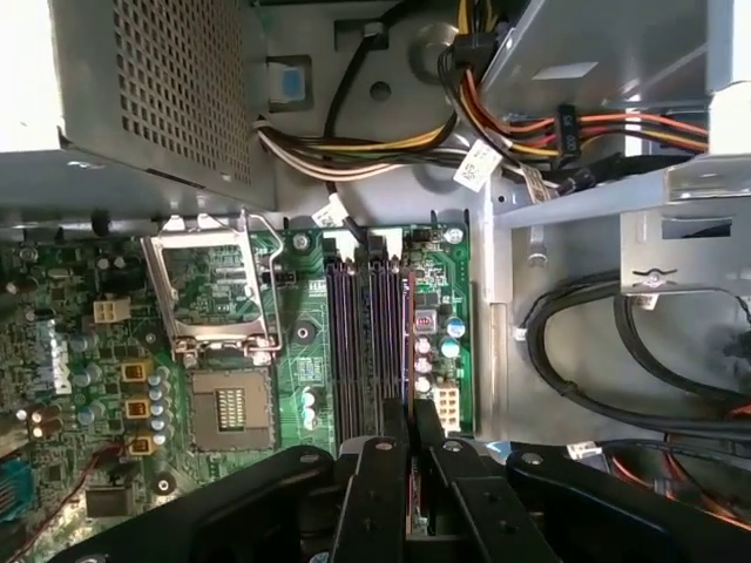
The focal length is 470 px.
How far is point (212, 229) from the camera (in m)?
0.20
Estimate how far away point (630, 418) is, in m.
0.22
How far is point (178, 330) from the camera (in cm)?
21.8
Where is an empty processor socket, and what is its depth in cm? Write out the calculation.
Location: (231, 411)
Endpoints: (230, 370), (234, 449)
Size in pixels = √((234 - 230)² + (449 - 370)²) = 79 px
Real size ≈ 3.9 cm
Depth = focal length · real size / size in pixels = 470 · 3.9 / 79 = 23.2 cm
